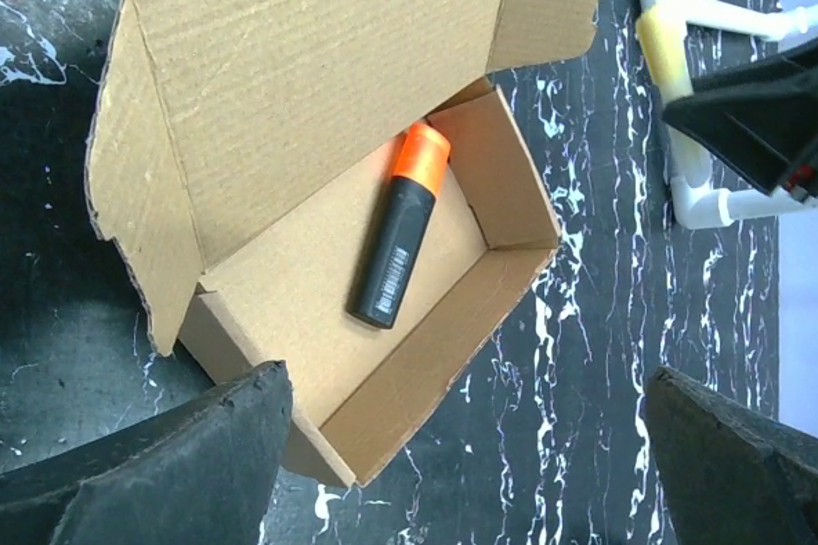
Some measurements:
Prompt: what is distance of the orange cap to the camera
Report lengths in mm.
Response: 303 millimeters

Prompt: How wide must the gripper open to fit around the orange cap? Report lengths in mm.
Response: 25 millimeters

Prompt: What is the direct line distance between the brown corrugated cardboard box at (281, 64) and the orange cap at (423, 159)? Report lengths in mm.
Response: 136 millimeters

